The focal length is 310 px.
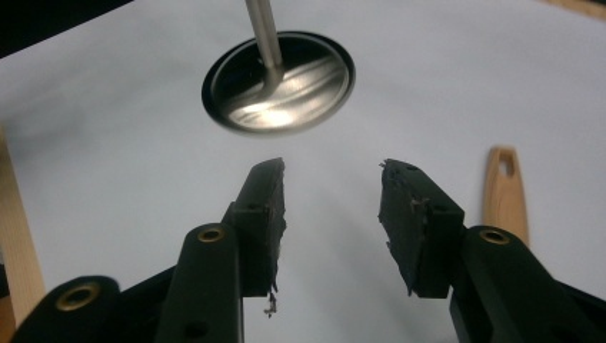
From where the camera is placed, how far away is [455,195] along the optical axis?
211 mm

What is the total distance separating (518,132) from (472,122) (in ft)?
0.105

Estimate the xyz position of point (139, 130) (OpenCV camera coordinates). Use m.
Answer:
(-0.150, -0.037, 0.286)

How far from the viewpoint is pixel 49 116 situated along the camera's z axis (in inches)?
12.36

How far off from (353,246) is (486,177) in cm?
10.0

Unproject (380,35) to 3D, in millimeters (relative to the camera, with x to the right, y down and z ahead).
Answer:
(80, -139, 317)

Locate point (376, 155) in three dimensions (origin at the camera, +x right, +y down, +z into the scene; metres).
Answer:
(0.057, -0.012, 0.237)

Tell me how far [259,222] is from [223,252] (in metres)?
0.012

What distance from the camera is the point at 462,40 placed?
0.971 ft

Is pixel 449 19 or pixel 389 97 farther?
pixel 449 19

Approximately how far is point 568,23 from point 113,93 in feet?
1.475

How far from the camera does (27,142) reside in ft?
0.973

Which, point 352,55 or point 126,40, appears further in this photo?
point 126,40

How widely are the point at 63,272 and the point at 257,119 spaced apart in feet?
0.596

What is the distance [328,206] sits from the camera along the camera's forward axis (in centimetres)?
21.9

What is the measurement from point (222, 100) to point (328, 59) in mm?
108

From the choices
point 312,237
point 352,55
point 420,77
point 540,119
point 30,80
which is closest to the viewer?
point 312,237

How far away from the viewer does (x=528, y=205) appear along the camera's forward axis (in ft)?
0.660

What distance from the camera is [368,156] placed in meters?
0.238

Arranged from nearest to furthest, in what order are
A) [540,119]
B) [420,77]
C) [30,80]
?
[540,119] < [420,77] < [30,80]

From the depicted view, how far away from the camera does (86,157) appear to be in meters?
0.275

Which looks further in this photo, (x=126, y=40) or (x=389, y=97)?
(x=126, y=40)

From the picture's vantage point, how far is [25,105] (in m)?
0.330
